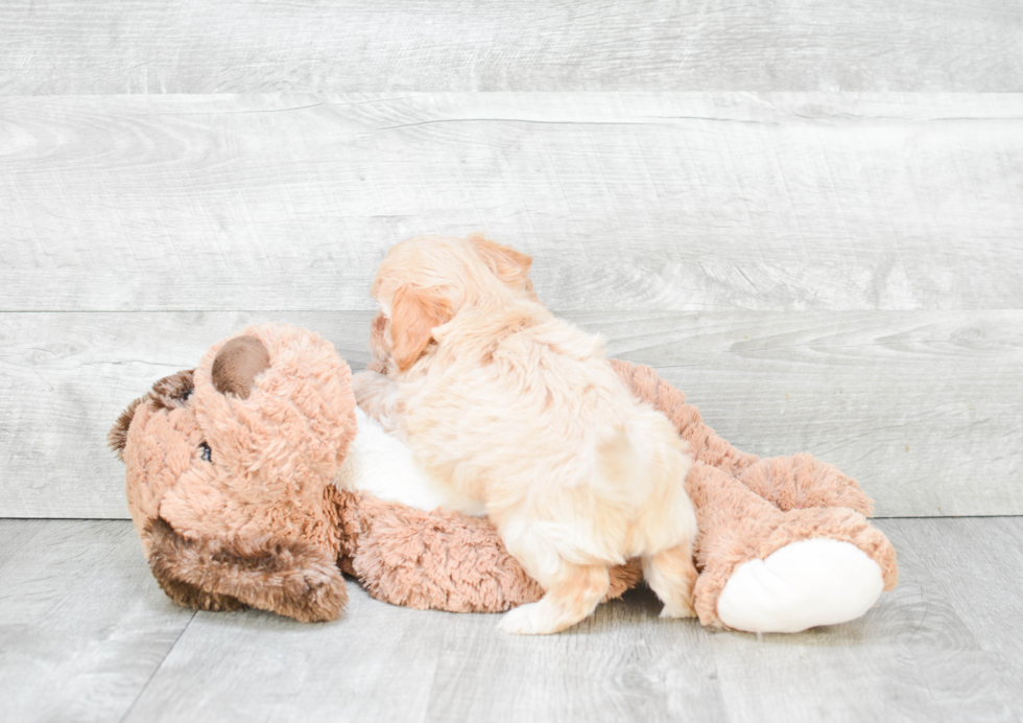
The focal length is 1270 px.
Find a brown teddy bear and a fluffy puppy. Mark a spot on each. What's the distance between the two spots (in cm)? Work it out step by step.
Brown teddy bear: pixel (316, 512), depth ≈ 80.2 cm
Fluffy puppy: pixel (526, 427), depth ≈ 73.6 cm
Gap in the image plane ≈ 14.3 cm
Depth gap = 80.2 − 73.6 = 6.6 cm
Distance = √(gap in the image plane² + depth gap²) = √(14.3² + 6.6²) = 15.7 cm
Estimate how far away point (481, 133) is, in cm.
93.2
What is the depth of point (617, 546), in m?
0.73
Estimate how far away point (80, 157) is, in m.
0.94
